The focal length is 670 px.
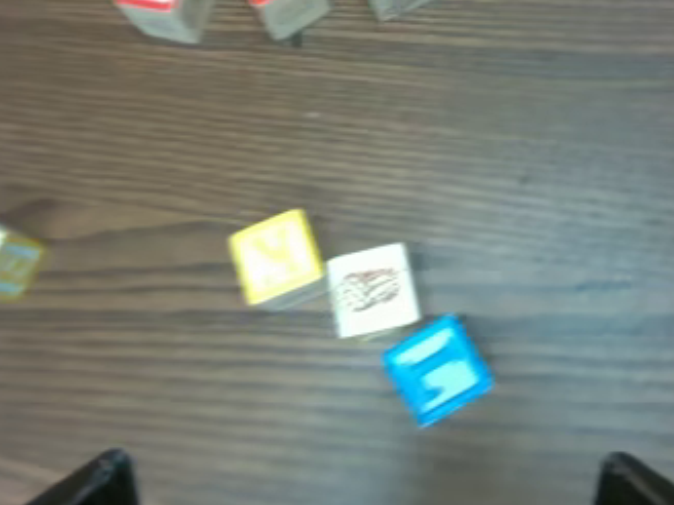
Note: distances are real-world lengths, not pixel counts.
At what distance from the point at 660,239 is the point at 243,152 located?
17.9cm

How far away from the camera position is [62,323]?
0.306 metres

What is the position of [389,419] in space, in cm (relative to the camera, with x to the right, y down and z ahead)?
(2.1, 6.7, 26.6)

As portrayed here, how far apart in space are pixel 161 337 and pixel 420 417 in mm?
123

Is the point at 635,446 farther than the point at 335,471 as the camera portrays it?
No

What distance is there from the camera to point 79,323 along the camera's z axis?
30.4cm

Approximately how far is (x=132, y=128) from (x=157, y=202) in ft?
0.131

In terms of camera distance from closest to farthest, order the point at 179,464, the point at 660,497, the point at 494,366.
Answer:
1. the point at 660,497
2. the point at 494,366
3. the point at 179,464

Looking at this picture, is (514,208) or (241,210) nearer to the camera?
(514,208)

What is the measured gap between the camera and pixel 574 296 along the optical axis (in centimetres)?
25.9

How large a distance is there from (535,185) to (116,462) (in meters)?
0.219

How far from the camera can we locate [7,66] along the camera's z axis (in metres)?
0.340

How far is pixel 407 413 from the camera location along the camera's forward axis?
0.264 metres

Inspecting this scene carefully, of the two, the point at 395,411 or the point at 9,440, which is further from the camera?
the point at 9,440

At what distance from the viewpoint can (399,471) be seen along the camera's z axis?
26.1 centimetres

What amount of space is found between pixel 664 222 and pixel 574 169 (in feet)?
0.133

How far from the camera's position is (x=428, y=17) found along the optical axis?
0.295m

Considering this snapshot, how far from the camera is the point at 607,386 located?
25.0 centimetres

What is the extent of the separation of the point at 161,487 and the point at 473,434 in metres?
0.131

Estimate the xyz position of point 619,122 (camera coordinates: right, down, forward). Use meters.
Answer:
(0.116, -0.053, 0.267)

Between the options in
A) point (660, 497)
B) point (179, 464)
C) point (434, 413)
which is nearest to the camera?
point (660, 497)

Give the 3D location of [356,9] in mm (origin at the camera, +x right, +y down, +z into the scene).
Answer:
(9, -111, 303)

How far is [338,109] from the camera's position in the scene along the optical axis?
296 millimetres
